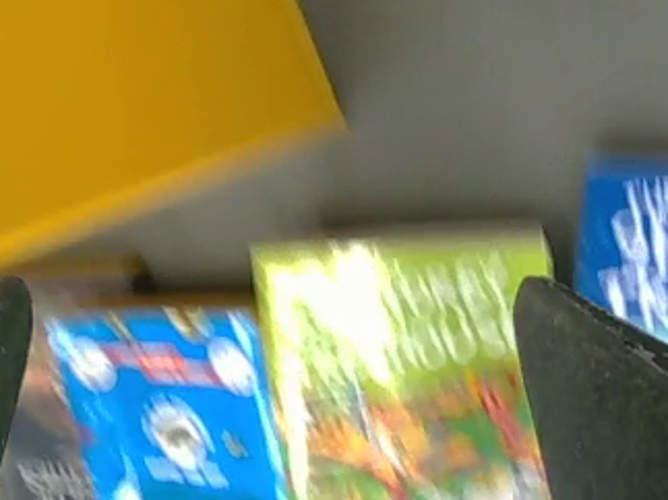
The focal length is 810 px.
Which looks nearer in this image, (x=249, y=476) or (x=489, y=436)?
(x=489, y=436)

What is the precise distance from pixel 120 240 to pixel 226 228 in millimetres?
78

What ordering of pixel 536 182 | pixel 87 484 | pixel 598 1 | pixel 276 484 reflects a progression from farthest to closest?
pixel 87 484 → pixel 276 484 → pixel 536 182 → pixel 598 1

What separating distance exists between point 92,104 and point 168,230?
208mm

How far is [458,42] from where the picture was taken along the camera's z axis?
0.345m

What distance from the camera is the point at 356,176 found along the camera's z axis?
15.24 inches

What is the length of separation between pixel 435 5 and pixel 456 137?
58 mm

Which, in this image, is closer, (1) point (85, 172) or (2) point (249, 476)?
(1) point (85, 172)

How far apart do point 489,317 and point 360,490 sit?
105 mm

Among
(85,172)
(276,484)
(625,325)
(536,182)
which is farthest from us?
(276,484)

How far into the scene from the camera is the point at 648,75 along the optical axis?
1.037 feet

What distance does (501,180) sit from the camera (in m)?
0.356

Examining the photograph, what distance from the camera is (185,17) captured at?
0.977ft

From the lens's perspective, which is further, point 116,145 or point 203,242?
point 203,242

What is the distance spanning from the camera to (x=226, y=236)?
1.423 ft

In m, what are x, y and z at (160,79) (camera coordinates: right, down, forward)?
(-0.061, -0.060, 0.278)

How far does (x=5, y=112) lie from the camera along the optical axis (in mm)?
220

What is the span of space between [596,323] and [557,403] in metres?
0.018

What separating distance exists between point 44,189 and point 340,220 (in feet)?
0.633

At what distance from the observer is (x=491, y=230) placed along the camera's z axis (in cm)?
36.5

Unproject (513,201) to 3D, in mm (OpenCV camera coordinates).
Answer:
(78, -22, 356)

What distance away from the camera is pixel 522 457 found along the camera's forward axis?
1.182 ft

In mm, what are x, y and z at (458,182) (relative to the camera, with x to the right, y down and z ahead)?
(55, -31, 365)
